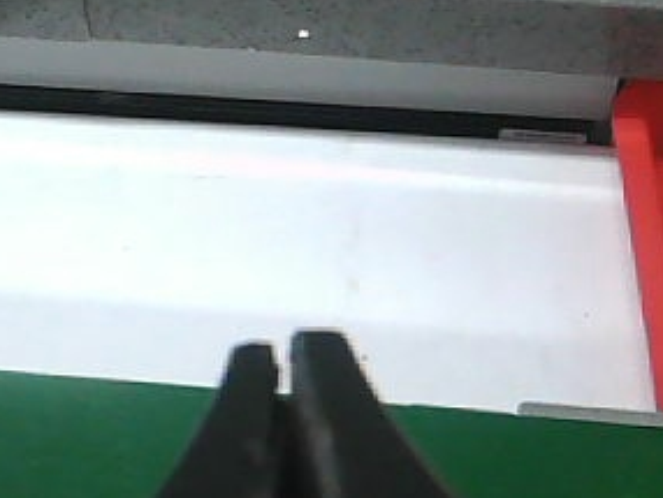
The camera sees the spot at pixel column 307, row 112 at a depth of 517 mm.
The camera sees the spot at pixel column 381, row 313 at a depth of 451 mm.
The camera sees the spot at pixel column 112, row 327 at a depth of 446 mm.
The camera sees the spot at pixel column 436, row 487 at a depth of 88 mm.
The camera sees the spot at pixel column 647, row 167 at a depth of 464 mm.
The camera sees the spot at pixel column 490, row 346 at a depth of 441 mm.
